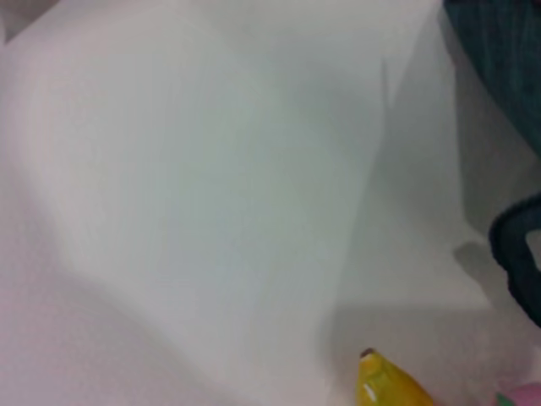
Range to the spot at pixel (144, 153)?
[a] 497 mm [b] 227 mm
b
How much distance lies between the spot at pixel (100, 158) and the spot at pixel (180, 150), point to point?
[a] 34 mm [b] 14 mm [c] 9 mm [d] 22 mm
a
Please report the distance between the lens and the spot at pixel (242, 26).
[a] 239 mm [b] 118 mm
a
Depth estimate for the spot at pixel (303, 55), please.
[a] 245 mm [b] 1182 mm [c] 700 mm [d] 414 mm
a
